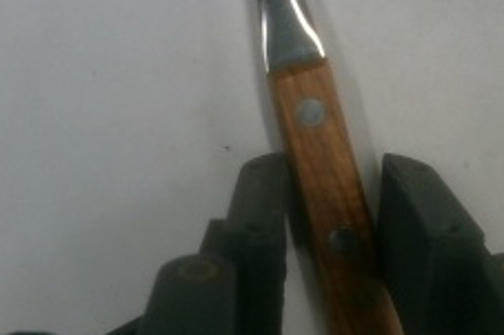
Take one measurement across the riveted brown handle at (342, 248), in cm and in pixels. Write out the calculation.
Real span ≈ 1.3 cm
Endpoints: (313, 256), (371, 241)
Span in pixels = √((371 - 313)² + (256 - 241)²) = 60 px
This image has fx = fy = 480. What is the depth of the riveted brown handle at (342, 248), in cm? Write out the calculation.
Distance from the camera = focal length · real span / span in pixels = 480 · 1.3 / 60 = 10.4 cm
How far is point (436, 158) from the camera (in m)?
0.111
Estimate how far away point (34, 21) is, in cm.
11.0
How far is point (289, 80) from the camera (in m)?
0.099
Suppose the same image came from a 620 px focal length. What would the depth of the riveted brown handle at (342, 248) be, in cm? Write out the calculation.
Distance from the camera = focal length · real span / span in pixels = 620 · 1.3 / 60 = 13.4 cm
